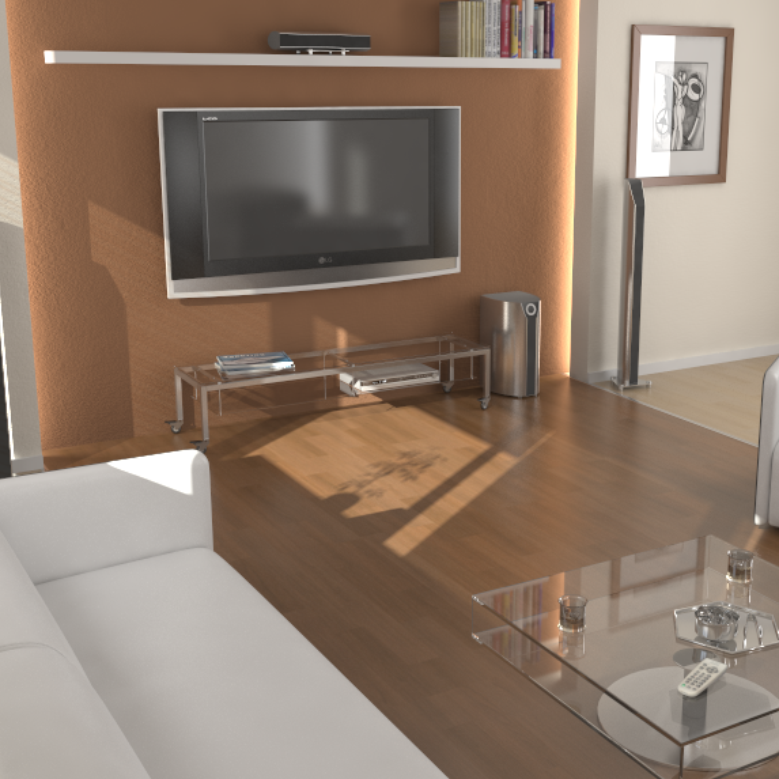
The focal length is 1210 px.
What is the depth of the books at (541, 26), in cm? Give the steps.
Opposite edges: (542, 1), (542, 58)
True span ≈ 30.2 cm
Span in the image = 58 - 1 = 57 px
Distance from the camera = focal length · true span / span in the image = 1210 · 30.2 / 57 = 641.1 cm
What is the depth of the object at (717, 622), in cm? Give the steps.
Opposite edges: (694, 615), (739, 615)
True span ≈ 11.8 cm
Span in the image = 739 - 694 = 45 px
Distance from the camera = focal length · true span / span in the image = 1210 · 11.8 / 45 = 317.3 cm
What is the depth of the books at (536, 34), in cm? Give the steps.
Opposite edges: (537, 4), (536, 58)
True span ≈ 28.9 cm
Span in the image = √((537 - 536)² + (58 - 4)²) = 54 px
Distance from the camera = focal length · true span / span in the image = 1210 · 28.9 / 54 = 647.6 cm
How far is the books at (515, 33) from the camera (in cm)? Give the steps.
Opposite edges: (514, 3), (515, 57)
True span ≈ 28.5 cm
Span in the image = √((515 - 514)² + (57 - 3)²) = 54 px
Distance from the camera = focal length · true span / span in the image = 1210 · 28.5 / 54 = 638.6 cm
